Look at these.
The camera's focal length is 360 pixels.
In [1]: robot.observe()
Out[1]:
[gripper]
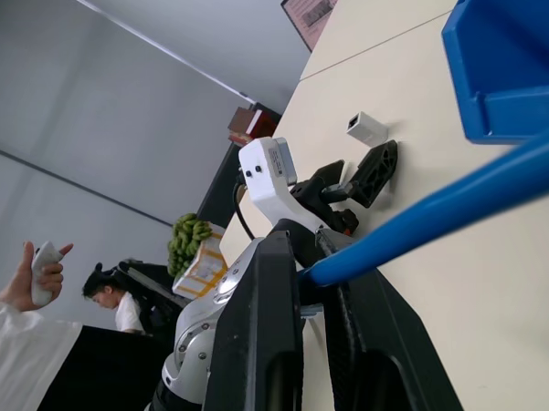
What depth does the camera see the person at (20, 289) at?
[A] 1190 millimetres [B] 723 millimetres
B
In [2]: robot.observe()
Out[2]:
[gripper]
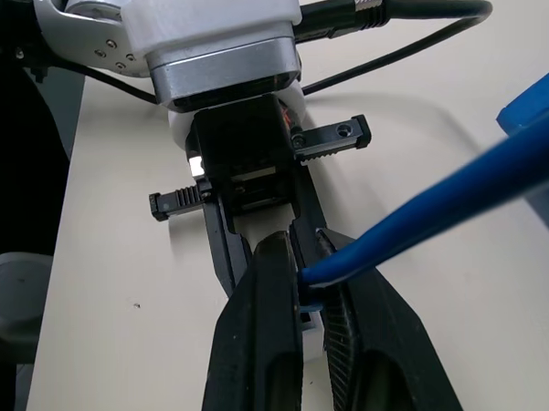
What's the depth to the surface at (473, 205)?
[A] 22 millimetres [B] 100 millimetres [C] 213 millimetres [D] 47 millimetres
D
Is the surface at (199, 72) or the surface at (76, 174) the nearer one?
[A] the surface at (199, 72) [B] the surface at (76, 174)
A
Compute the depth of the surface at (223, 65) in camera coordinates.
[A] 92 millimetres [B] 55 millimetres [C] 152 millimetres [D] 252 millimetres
A
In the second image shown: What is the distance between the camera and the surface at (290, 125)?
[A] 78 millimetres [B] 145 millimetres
B
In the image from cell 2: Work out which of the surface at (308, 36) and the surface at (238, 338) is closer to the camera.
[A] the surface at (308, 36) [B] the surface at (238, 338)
B
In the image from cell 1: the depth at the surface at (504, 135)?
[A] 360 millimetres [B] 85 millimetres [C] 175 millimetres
C
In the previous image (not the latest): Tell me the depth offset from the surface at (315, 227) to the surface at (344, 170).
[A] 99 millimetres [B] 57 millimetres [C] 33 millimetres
A
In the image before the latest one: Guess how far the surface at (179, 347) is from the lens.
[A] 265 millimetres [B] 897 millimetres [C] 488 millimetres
A
